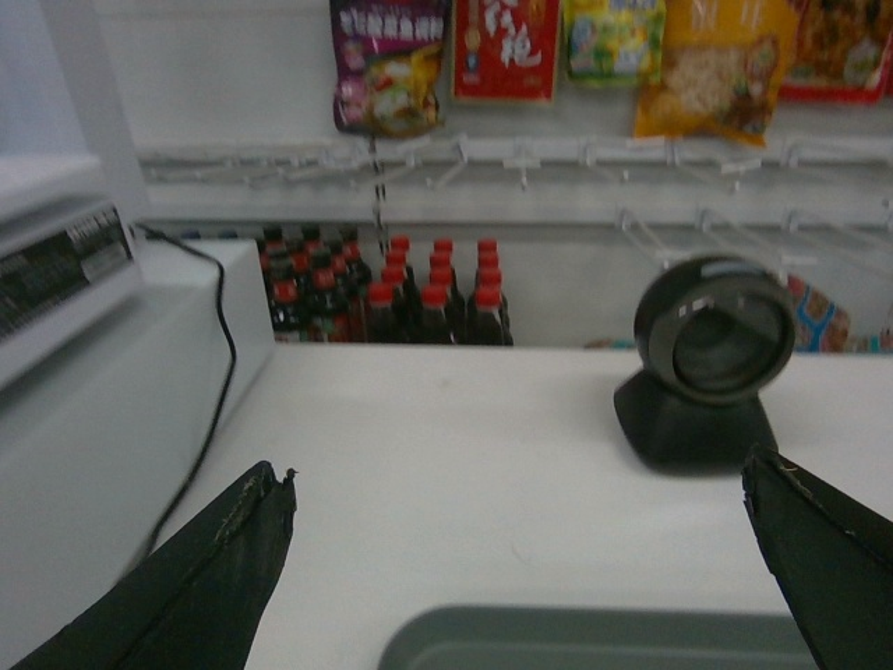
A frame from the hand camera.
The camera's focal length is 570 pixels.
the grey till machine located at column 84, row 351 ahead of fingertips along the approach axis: 18.9 centimeters
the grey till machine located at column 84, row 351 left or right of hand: left
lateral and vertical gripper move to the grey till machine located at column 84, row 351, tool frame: 20.9 centimeters left, 9.0 centimeters down
